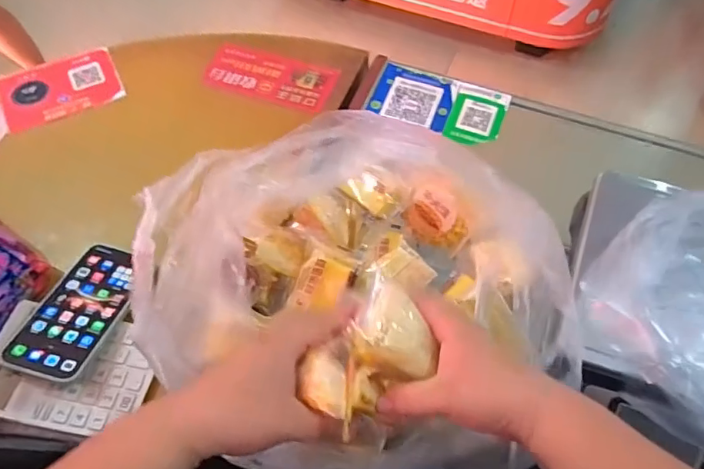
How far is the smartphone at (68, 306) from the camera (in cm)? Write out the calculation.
Edge pixels: (128, 253), (30, 375)
True span across the line of sight ≈ 17.2 cm
Apparent span = √((128 - 30)² + (375 - 253)²) = 156 px
Focal length ≈ 500 px
Depth = focal length · true span / apparent span = 500 · 17.2 / 156 = 55.1 cm
